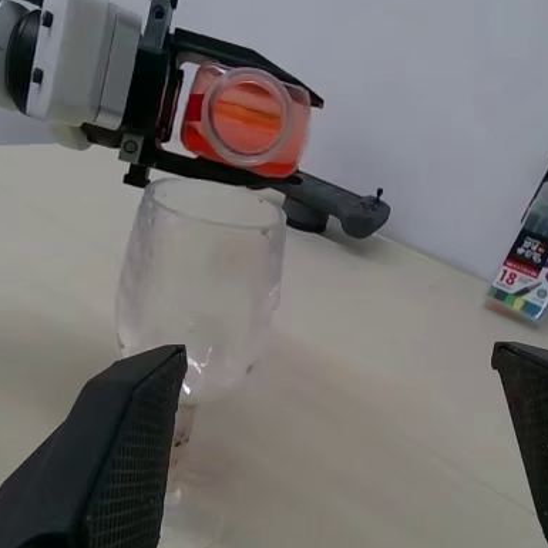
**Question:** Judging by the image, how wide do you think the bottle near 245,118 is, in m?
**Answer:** 0.055 meters.

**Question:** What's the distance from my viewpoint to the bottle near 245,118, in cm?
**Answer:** 24.7 centimeters.

